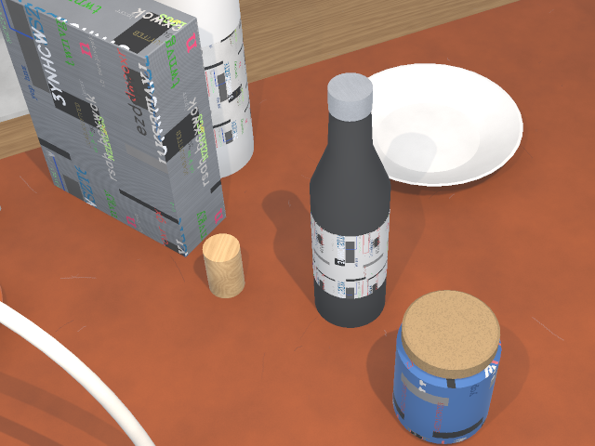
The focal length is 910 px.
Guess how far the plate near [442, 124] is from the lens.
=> 35.7 inches
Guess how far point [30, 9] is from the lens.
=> 27.4 inches
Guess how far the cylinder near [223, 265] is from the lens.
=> 29.3 inches
